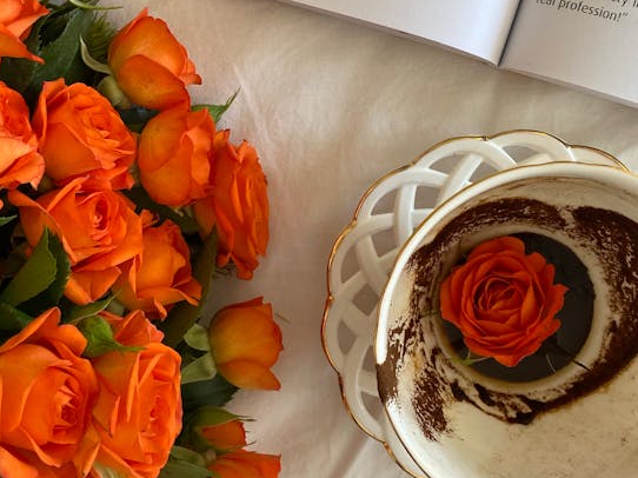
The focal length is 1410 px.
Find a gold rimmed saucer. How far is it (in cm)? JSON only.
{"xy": [390, 236], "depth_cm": 47.6}
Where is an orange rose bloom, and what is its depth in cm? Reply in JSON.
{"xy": [37, 402], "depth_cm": 35.0}
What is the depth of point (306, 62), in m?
0.478
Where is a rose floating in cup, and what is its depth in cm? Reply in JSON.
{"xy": [503, 300], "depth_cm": 43.7}
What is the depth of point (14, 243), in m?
0.390
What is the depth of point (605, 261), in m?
0.443
